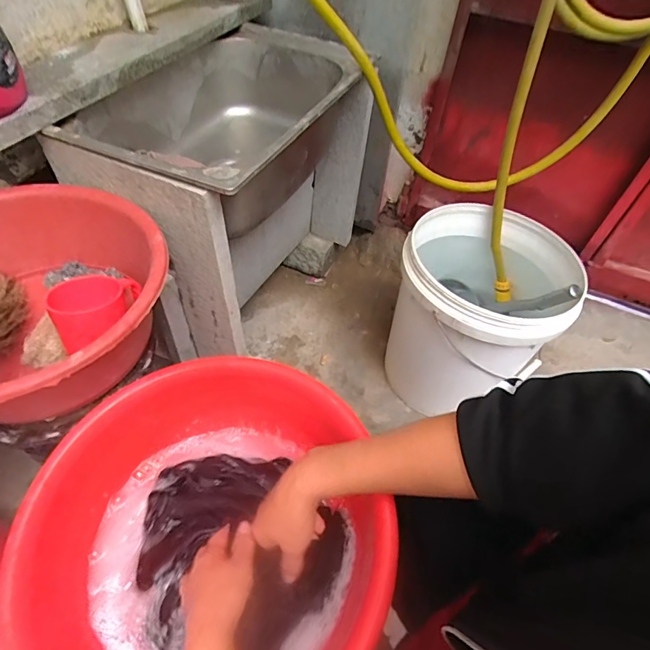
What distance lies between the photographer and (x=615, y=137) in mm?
905

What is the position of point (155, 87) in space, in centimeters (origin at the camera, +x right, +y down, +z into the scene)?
(-31.2, -43.8, 78.5)

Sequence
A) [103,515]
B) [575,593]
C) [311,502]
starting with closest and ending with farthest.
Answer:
1. [575,593]
2. [311,502]
3. [103,515]

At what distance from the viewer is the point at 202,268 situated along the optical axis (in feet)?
2.100

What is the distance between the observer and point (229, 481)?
54.1cm

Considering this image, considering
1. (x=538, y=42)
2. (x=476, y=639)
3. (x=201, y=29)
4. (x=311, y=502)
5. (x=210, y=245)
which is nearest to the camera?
(x=476, y=639)

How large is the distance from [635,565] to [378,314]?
959 mm

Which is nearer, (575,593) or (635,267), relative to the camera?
(575,593)

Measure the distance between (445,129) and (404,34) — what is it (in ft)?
0.740

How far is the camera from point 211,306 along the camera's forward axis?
27.94 inches

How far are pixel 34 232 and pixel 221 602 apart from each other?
1.890 ft

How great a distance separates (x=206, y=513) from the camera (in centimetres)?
51.2

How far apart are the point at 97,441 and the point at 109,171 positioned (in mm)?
358

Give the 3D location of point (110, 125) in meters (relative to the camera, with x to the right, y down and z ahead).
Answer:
(-0.364, -0.338, 0.724)

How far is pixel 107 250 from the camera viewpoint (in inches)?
26.26

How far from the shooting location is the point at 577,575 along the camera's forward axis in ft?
0.819

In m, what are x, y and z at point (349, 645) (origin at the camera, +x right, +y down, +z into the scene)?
(0.021, 0.278, 0.369)

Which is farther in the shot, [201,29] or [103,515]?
[201,29]

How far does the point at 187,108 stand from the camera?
88.1 centimetres

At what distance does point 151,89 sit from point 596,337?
1.182 metres

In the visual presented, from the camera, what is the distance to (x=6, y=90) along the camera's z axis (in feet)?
1.754

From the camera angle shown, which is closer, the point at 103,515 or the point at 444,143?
the point at 103,515

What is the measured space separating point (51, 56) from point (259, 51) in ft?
1.288
